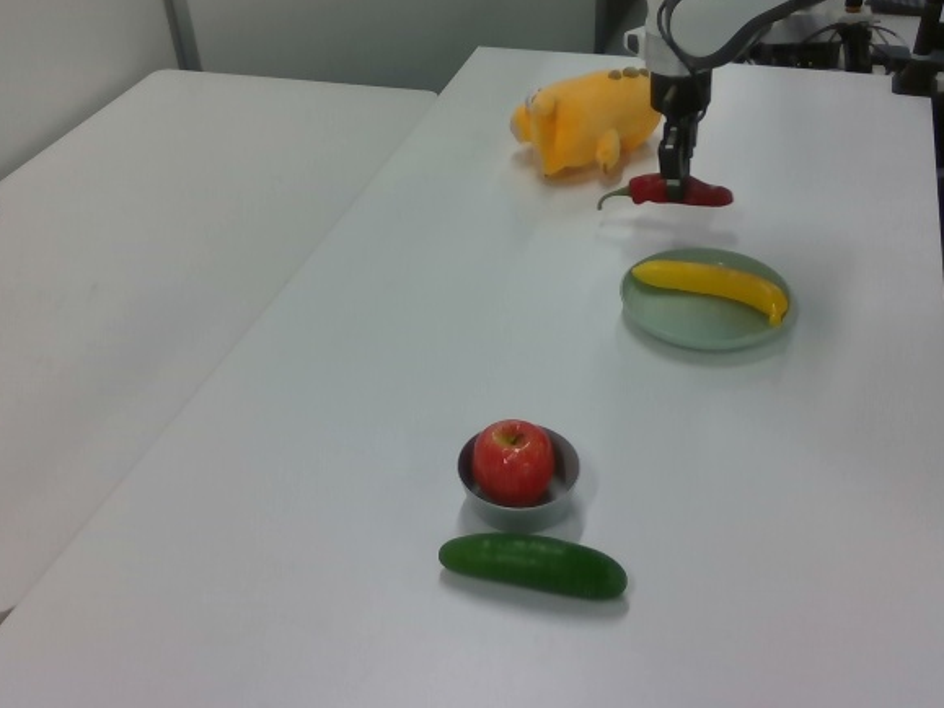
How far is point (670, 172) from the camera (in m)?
1.276
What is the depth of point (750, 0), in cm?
100.8
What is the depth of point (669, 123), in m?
1.246
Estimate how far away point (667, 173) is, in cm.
127.8
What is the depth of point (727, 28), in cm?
103.2
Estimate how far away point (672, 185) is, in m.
1.303
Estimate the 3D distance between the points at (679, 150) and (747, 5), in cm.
24.9
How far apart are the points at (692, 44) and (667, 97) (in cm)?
17.0
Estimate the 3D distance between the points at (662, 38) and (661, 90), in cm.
7.0
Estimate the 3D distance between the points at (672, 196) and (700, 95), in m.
0.145
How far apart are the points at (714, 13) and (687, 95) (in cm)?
19.5
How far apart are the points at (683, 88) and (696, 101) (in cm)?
2.7
